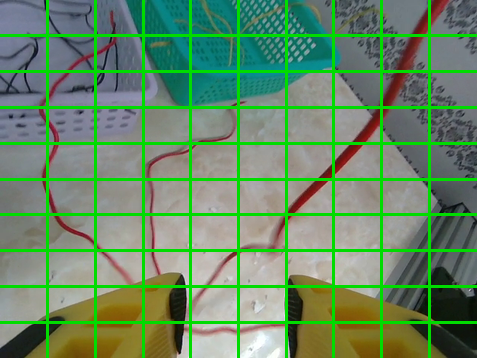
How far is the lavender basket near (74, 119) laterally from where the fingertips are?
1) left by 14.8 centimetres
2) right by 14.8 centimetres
1)
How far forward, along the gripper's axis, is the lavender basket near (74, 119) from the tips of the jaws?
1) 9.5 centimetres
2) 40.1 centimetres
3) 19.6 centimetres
3)
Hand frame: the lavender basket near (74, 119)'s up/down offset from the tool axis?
up by 0.5 centimetres
